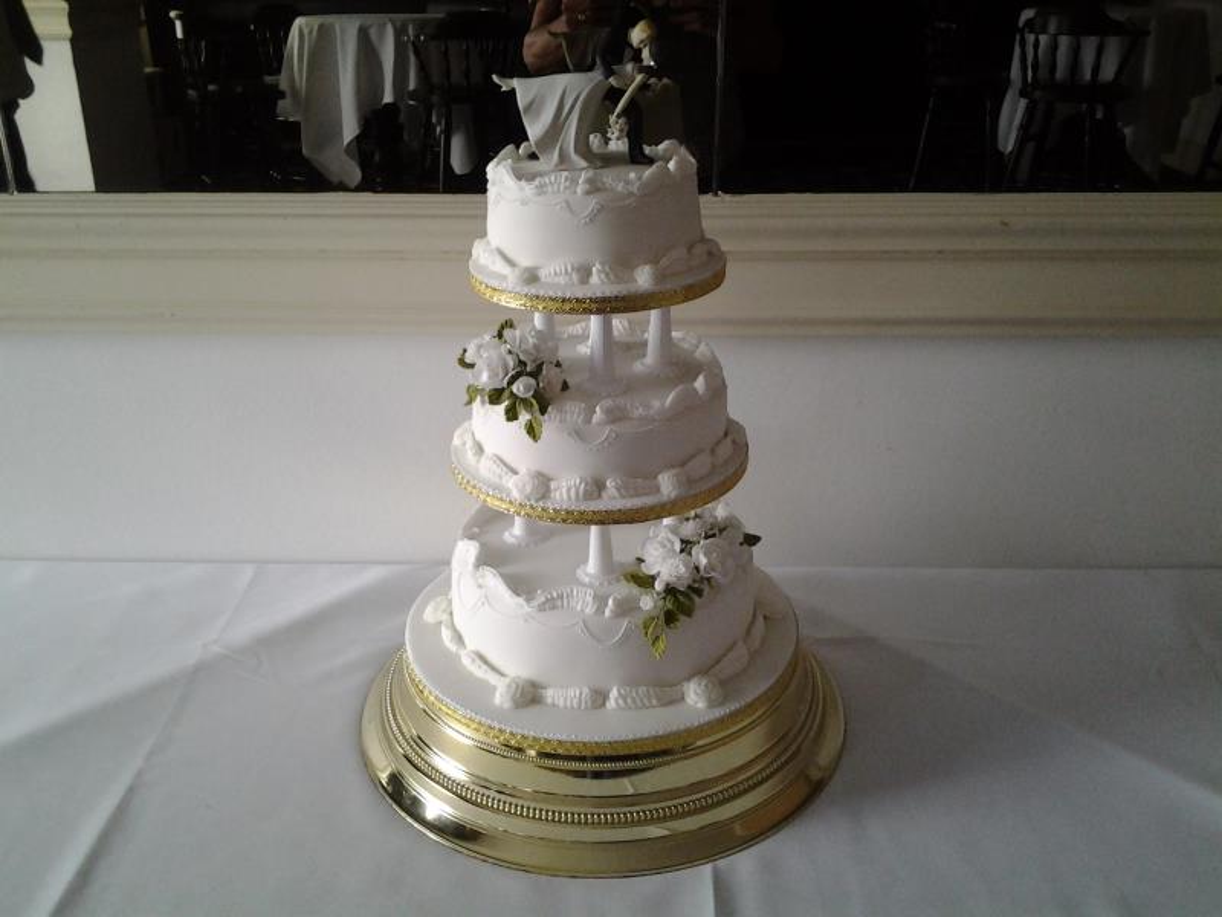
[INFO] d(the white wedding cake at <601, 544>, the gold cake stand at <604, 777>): 19cm
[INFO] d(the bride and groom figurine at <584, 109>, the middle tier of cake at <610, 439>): 24cm
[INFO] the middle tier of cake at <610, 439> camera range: 117cm
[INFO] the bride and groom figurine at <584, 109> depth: 114cm
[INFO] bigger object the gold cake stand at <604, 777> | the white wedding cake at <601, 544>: the white wedding cake
